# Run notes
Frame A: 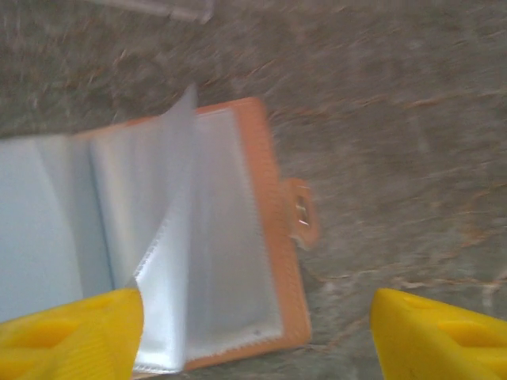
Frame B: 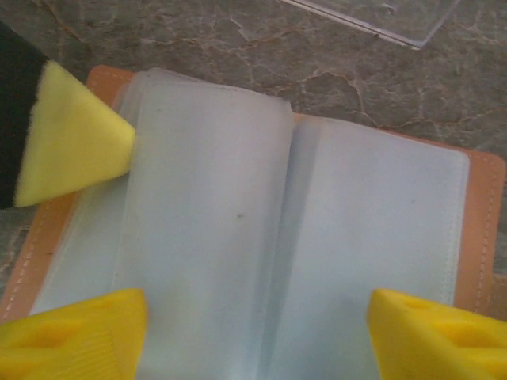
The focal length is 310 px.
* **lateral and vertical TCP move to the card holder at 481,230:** 3.3 inches right and 0.3 inches up
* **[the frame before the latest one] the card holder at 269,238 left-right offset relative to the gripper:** 0.2 inches right
